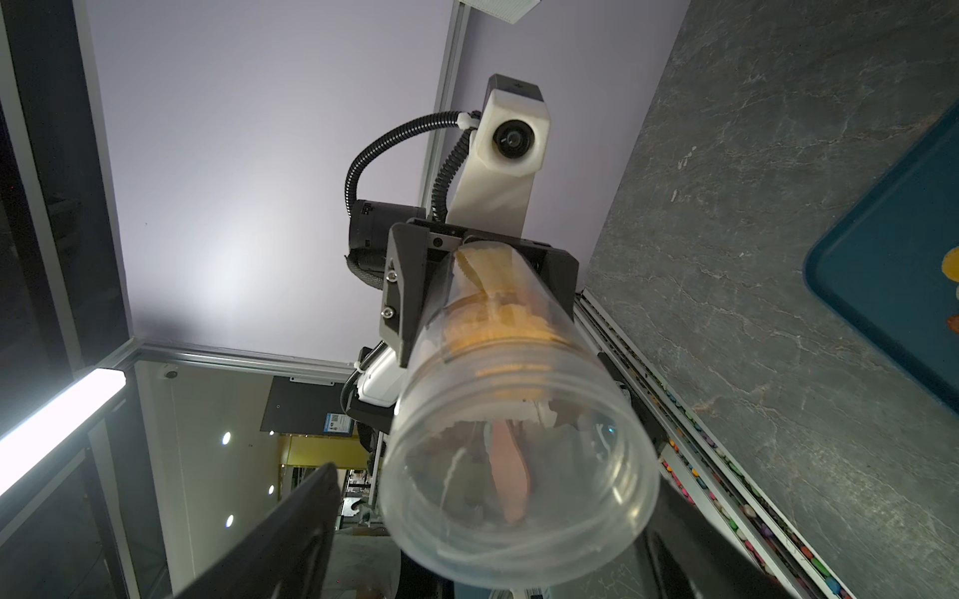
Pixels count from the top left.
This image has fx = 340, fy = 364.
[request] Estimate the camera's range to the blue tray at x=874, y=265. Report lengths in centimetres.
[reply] 29.6 cm
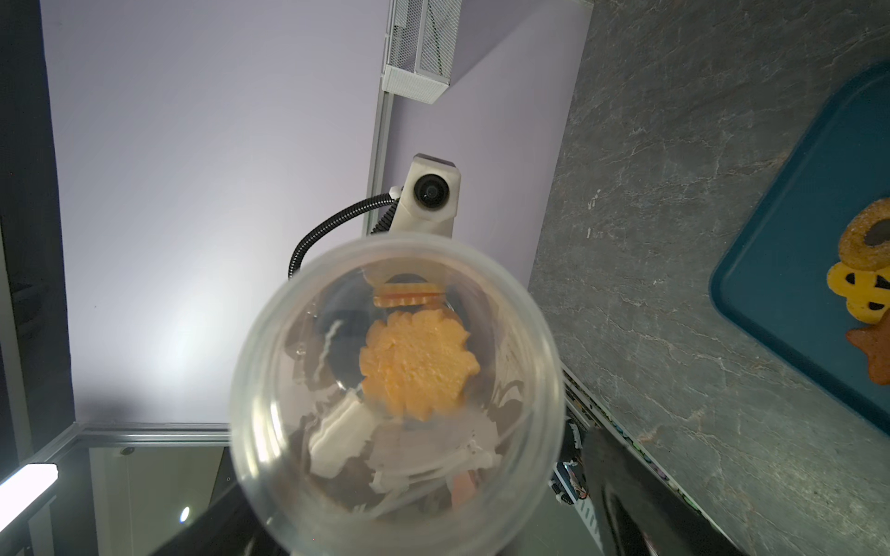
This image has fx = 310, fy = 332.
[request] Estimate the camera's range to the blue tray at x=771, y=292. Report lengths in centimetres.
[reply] 29.3 cm
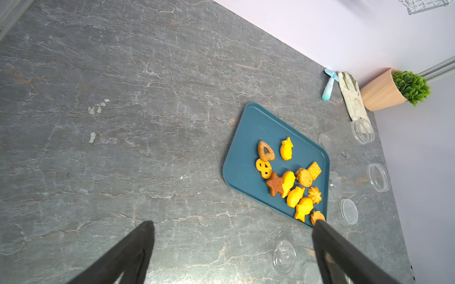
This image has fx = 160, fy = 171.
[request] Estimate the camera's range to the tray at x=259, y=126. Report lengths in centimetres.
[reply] 41.3 cm
